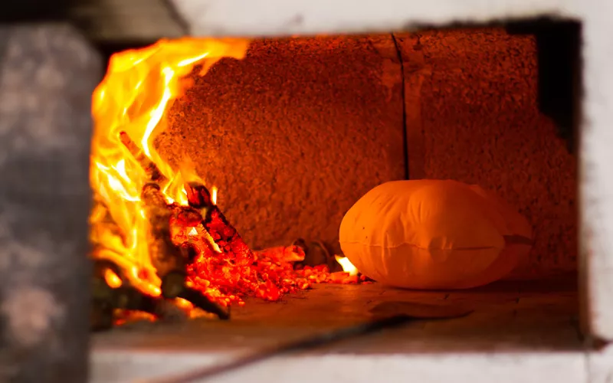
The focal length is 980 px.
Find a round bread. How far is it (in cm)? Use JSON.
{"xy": [433, 235], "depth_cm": 111.8}
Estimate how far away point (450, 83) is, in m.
1.337
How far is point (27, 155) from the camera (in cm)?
84.6
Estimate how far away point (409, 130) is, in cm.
135.1
